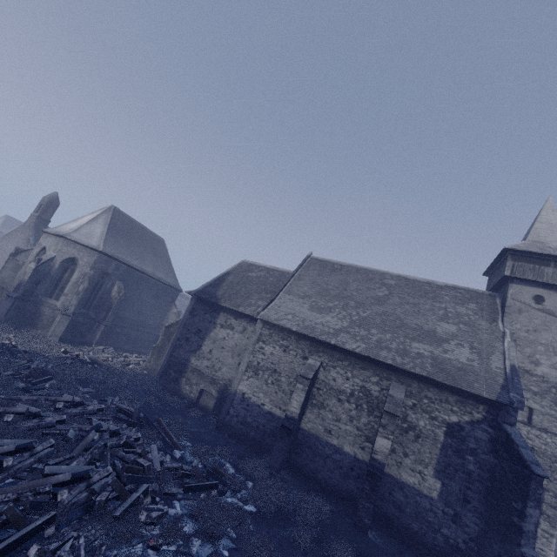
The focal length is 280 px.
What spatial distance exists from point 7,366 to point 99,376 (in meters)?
5.03

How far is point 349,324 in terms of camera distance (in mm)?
16562

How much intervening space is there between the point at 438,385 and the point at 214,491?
1066cm

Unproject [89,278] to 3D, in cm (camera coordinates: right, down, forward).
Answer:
(-1487, 3, 2188)

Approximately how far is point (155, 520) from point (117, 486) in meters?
1.38

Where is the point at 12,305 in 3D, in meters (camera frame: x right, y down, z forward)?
(-18.62, 1.92, 19.50)

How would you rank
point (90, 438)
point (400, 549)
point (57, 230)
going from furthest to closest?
1. point (57, 230)
2. point (400, 549)
3. point (90, 438)

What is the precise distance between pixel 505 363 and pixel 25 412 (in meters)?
19.8

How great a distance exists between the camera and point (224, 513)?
880 centimetres

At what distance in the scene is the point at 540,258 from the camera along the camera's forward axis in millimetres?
15219

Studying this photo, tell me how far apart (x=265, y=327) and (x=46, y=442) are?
1121cm

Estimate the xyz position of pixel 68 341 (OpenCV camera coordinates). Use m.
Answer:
(-16.56, 4.97, 21.94)

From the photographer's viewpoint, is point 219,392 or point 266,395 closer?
point 266,395

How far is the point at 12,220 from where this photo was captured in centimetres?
7169

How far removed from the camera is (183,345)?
791 inches

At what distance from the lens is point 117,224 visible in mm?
25625

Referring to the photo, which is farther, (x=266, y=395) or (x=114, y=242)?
(x=114, y=242)

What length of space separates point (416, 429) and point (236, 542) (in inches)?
356

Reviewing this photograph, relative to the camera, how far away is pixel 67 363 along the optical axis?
16.4 meters

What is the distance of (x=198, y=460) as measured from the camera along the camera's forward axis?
38.3ft

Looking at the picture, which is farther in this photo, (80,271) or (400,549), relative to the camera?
(80,271)

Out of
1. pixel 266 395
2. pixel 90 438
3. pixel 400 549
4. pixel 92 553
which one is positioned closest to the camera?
pixel 92 553

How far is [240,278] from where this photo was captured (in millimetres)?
22438
